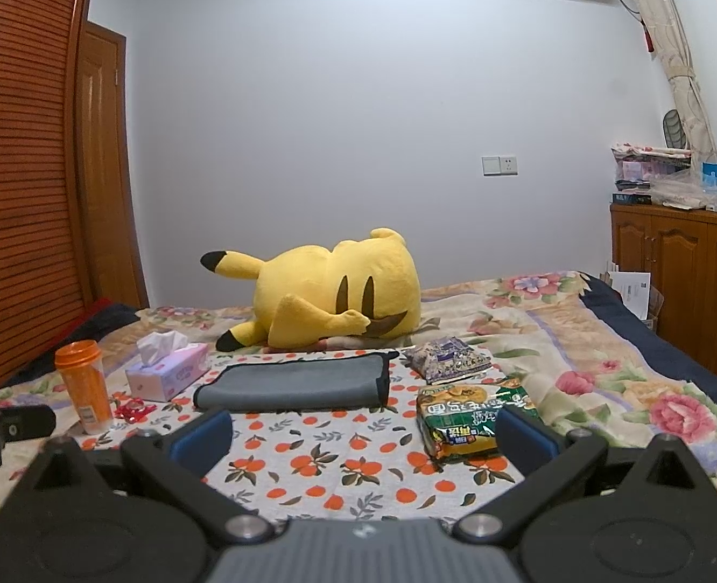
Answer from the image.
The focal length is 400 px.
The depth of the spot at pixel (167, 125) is 1.97 metres.
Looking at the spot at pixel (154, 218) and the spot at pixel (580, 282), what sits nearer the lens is the spot at pixel (580, 282).
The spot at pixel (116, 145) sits 1.87 metres from the camera.
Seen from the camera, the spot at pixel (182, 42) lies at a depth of 1.85 metres.
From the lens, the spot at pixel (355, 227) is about 1.97 metres away.
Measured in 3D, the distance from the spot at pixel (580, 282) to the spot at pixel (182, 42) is 2.37 metres.
